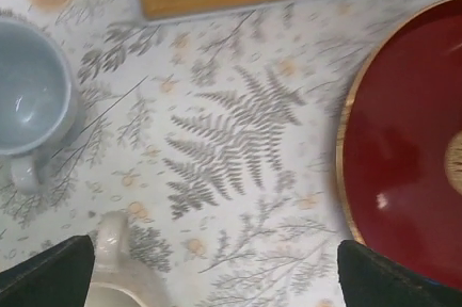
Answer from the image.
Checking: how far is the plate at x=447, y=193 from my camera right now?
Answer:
~0.389 metres
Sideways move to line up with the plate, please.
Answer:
Right: 0.215 metres
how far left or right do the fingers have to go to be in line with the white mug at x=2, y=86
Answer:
Left: 0.157 metres
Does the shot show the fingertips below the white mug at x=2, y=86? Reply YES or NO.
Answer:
YES
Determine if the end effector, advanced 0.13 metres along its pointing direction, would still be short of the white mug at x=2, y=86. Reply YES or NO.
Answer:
YES
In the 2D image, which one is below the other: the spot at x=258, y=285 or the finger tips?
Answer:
The spot at x=258, y=285
